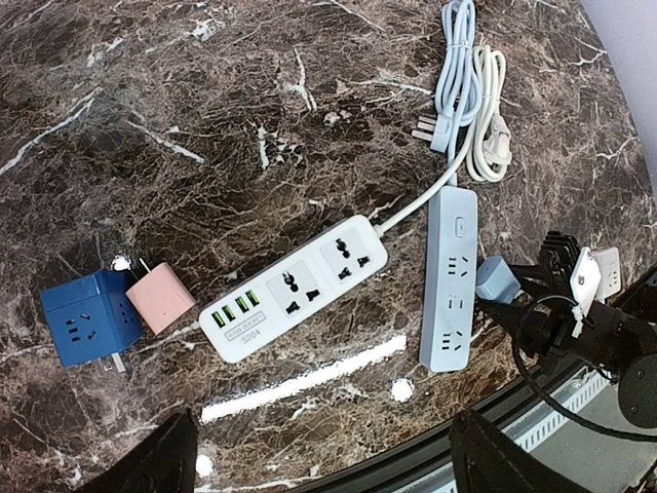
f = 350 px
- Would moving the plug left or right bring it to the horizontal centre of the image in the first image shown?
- Left
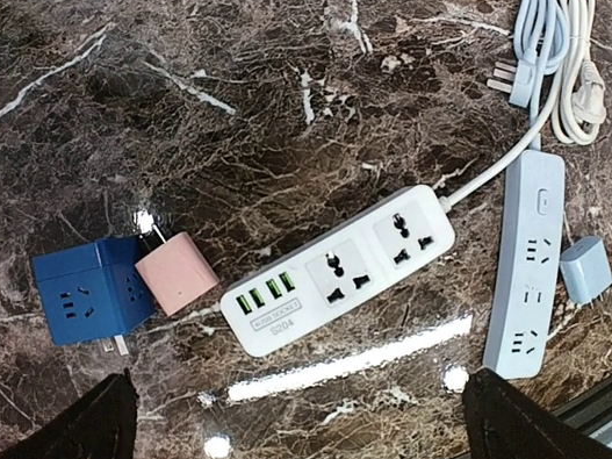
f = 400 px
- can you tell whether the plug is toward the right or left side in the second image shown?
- Right
